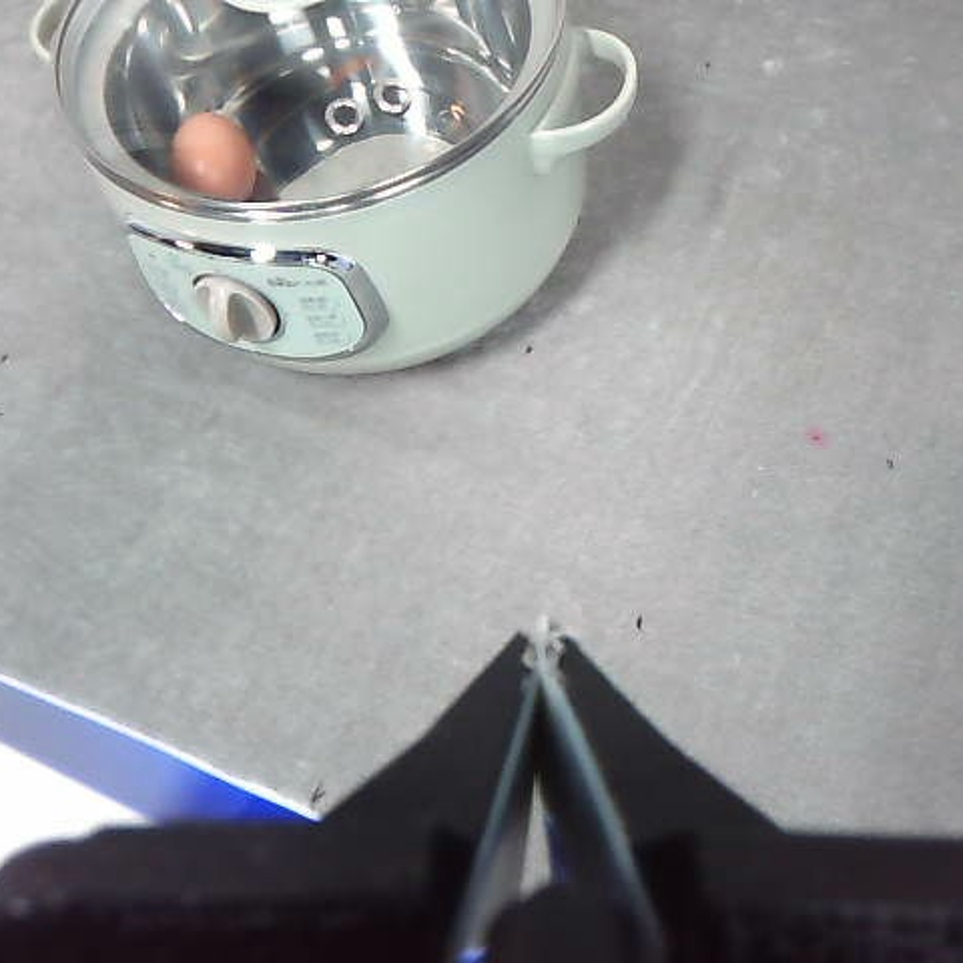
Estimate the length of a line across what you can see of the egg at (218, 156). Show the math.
Real span ≈ 4.1 cm
Endpoints: (171, 156), (255, 156)
Apparent span = 255 − 171 = 84 px
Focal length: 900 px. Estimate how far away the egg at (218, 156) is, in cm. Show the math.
Depth = focal length × real span ÷ apparent span = 900 × 4.1 ÷ 84 = 43.9 cm
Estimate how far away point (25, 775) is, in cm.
40.7
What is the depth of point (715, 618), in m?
0.418
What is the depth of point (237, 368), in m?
0.500
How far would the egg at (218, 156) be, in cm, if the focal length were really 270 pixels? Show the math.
Depth = focal length × real span ÷ apparent span = 270 × 4.1 ÷ 84 = 13.2 cm
